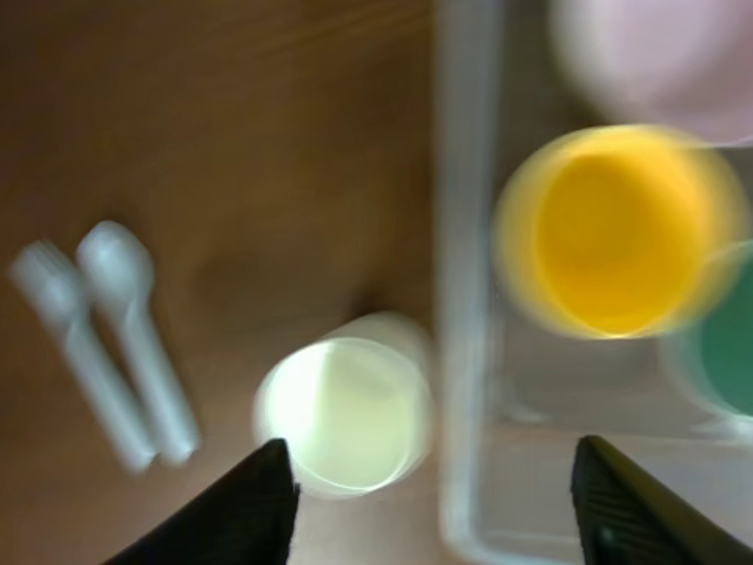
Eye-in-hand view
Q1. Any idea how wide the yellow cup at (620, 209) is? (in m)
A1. Approx. 0.077 m

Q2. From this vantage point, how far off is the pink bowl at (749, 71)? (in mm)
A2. Approx. 224 mm

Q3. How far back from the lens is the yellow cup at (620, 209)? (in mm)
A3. Approx. 195 mm

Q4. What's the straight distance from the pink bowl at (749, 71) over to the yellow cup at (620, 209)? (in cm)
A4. Approx. 9.9 cm

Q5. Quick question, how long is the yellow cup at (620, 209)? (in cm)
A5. Approx. 13.5 cm

